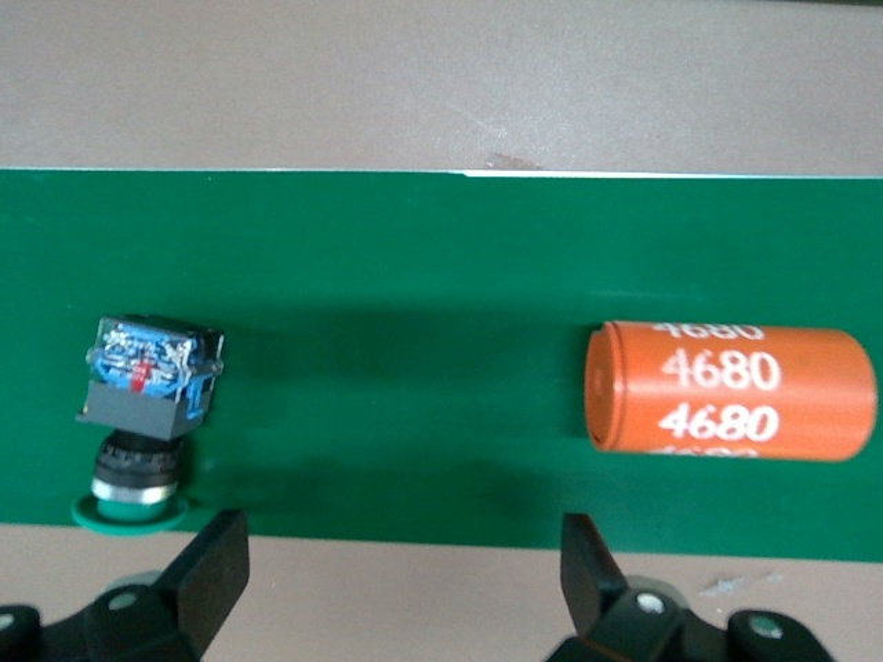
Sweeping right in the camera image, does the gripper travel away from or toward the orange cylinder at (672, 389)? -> toward
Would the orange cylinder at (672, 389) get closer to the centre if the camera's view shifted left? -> no
